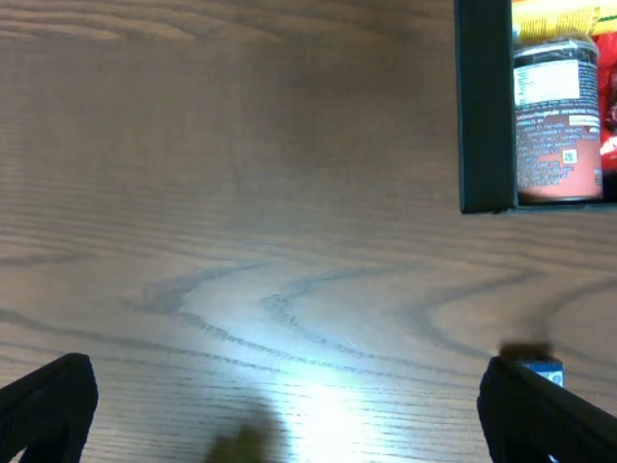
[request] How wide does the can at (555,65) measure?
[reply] 4.9 centimetres
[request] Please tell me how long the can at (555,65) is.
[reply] 10.2 centimetres
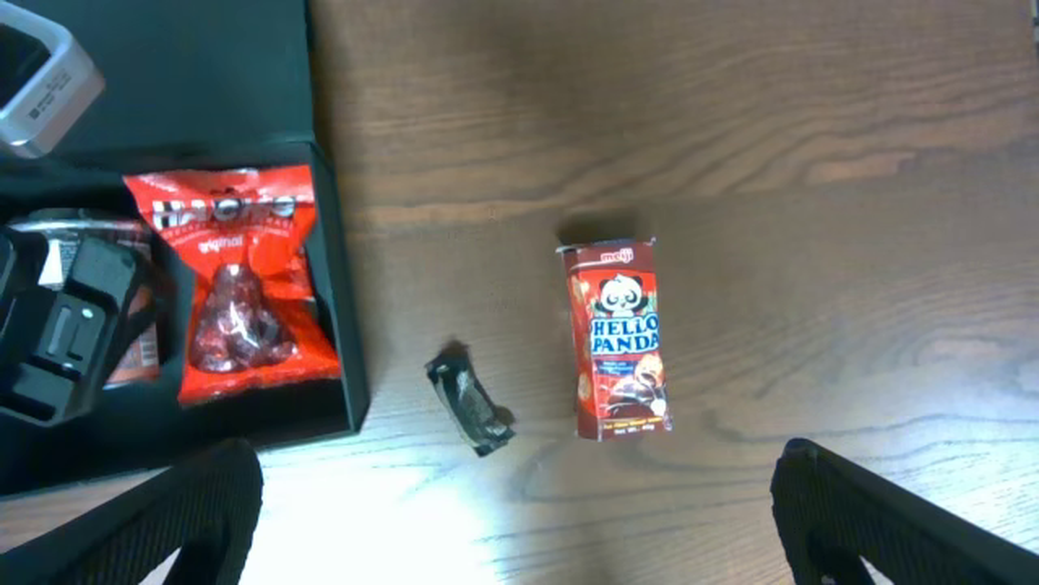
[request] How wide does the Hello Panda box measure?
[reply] 6.0 centimetres
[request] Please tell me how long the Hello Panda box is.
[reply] 13.9 centimetres
